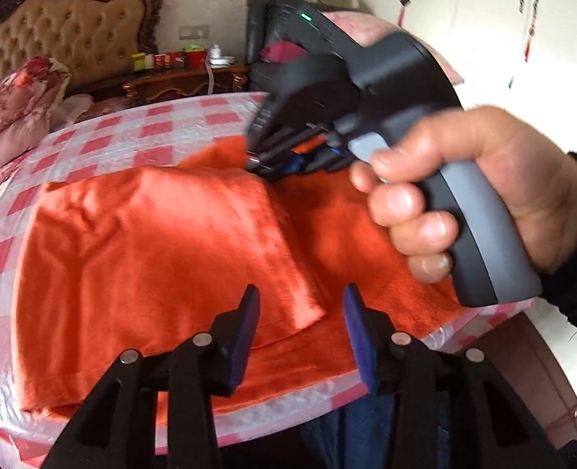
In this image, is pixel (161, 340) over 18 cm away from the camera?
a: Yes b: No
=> b
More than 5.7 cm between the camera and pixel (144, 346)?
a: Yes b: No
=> a
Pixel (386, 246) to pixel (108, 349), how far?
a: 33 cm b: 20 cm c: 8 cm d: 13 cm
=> b
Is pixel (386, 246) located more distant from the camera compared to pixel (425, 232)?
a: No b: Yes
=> b
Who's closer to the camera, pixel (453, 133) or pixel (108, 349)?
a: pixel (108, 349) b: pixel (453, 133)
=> b
